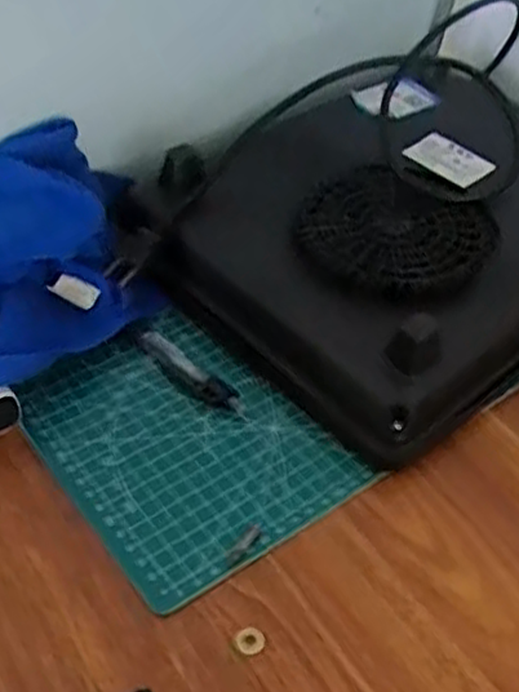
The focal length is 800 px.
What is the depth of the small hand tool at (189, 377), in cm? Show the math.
Opposite edges: (137, 337), (240, 413)
Real span parallel to the image plane ≈ 7.4 cm
Apparent span = √((240 − 137)² + (413 − 337)²) = 128 px
Depth = focal length × real span ÷ apparent span = 800 × 7.4 ÷ 128 = 46.2 cm
